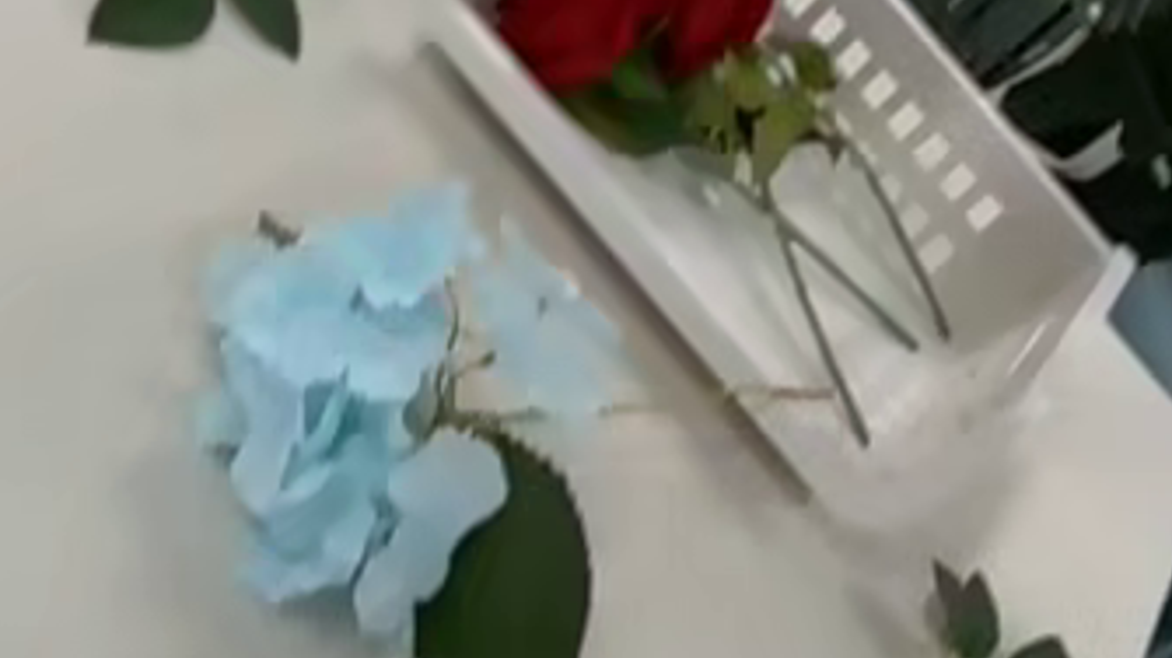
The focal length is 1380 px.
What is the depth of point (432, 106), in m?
0.68
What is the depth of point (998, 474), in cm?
82.5
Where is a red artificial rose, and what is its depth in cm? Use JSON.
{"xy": [579, 15], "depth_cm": 69.7}
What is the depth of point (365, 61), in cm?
66.6
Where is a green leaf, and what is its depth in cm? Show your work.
Pixel: (512, 607)
Opposite edges: (456, 557), (590, 582)
Apparent size = √((590 − 456)² + (582 − 557)²) = 136 px
True size ≈ 4.9 cm
Distance = focal length × true size ÷ apparent size = 1380 × 4.9 ÷ 136 = 49.7 cm
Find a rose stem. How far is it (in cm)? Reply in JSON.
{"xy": [764, 194], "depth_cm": 77.3}
